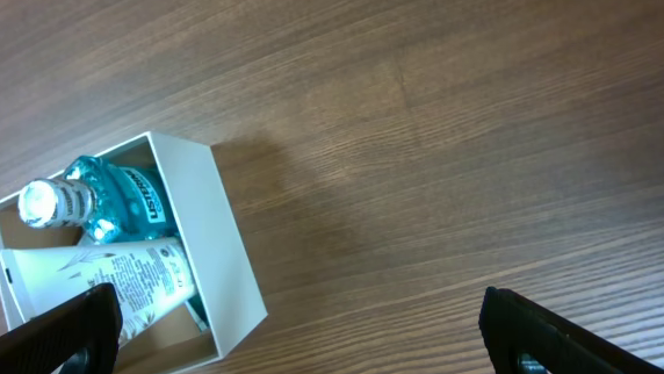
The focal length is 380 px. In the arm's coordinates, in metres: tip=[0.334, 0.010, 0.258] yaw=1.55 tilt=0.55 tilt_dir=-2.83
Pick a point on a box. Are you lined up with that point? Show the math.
Box: pixel (178, 338)
Where the gripper would land: (366, 226)
Offset right in the image ≈ -0.196 m
Offset up in the image ≈ -0.120 m
Image right, in the arm's axes = (cos(yaw), sin(yaw)) = (cos(1.55), sin(1.55)) = (0.021, 1.000)
Image up, in the arm's axes = (-sin(yaw), cos(yaw)) = (-1.000, 0.021)
Move = offset right * image right + offset up * image up = -0.196 * (0.021, 1.000) + (-0.120) * (-1.000, 0.021) = (0.116, -0.199) m
Goal = tip + move = (0.334, 0.010) + (0.116, -0.199) = (0.450, -0.189) m
Distance to move = sqrt(0.116^2 + (-0.199)^2) = 0.230 m
Lined up (within 0.02 m)? 0.230 >= 0.02, so no
